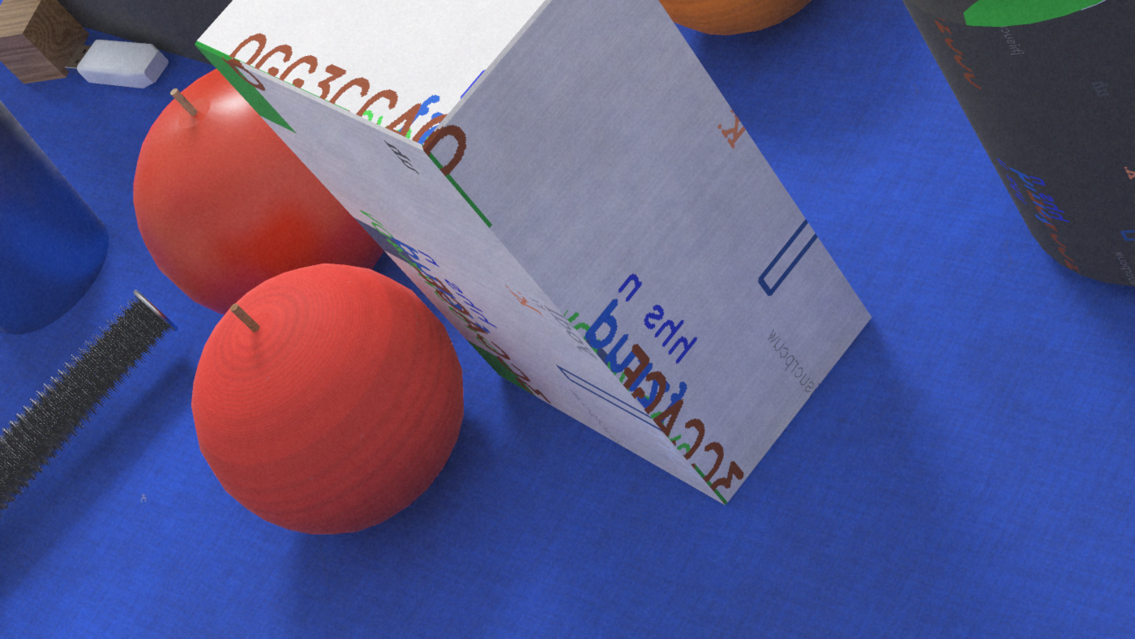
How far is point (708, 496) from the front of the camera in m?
0.534

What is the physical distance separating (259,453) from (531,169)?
0.139m

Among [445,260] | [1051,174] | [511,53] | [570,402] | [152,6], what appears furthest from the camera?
[152,6]

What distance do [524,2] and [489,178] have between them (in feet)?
0.128

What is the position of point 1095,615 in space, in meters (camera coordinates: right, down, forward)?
(0.119, 0.067, 0.458)

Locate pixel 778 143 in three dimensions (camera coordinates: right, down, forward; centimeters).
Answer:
(6.2, -5.2, 59.8)

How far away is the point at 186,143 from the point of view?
61.3 centimetres

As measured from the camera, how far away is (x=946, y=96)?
0.575 metres

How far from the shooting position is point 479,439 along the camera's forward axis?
1.931ft

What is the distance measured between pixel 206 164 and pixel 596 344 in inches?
7.05

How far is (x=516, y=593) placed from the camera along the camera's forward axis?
1.795 ft

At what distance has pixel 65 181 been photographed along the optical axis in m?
0.729

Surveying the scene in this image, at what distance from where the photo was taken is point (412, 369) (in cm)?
54.9

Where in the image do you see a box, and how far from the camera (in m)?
(564, 207), 0.459 m

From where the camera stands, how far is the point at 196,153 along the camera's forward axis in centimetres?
60.9

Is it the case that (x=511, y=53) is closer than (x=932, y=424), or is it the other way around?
(x=511, y=53)

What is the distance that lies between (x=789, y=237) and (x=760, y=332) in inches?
1.00

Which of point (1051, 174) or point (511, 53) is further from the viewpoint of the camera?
point (1051, 174)
